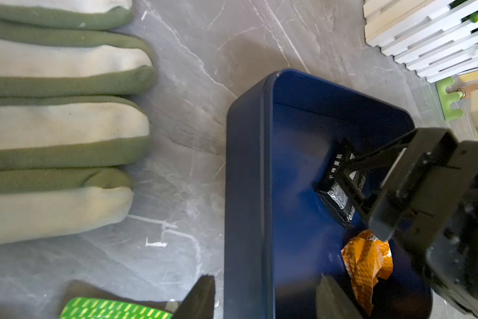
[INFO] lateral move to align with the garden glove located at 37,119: Left 116mm.
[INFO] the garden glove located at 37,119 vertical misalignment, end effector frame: Up 51mm.
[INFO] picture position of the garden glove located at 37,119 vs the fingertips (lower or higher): Higher.
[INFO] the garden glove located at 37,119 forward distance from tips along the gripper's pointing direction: 52mm.
